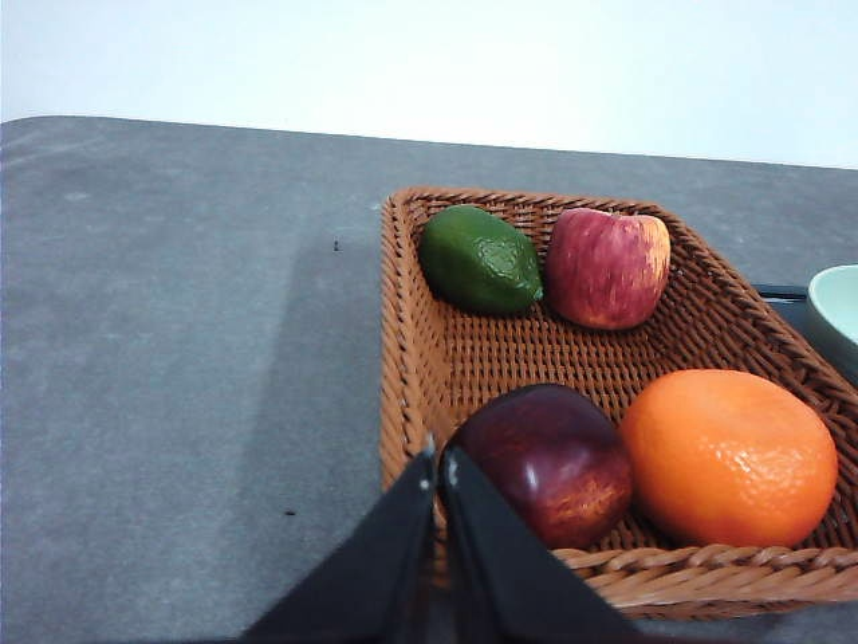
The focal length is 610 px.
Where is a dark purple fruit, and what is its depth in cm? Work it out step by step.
Location: (543, 463)
Edge pixels: (496, 399), (616, 522)
Size in the image = sqrt((616 - 496)^2 + (522 - 399)^2) = 172 px
Actual size ≈ 5.8 cm
Depth = focal length * actual size / size in the image = 610 * 5.8 / 172 = 20.6 cm
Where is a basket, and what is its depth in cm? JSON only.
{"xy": [416, 362], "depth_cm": 24.4}
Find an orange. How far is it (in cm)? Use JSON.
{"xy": [728, 456], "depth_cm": 21.2}
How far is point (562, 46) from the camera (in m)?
0.667
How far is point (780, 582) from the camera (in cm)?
17.3
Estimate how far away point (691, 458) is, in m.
0.216
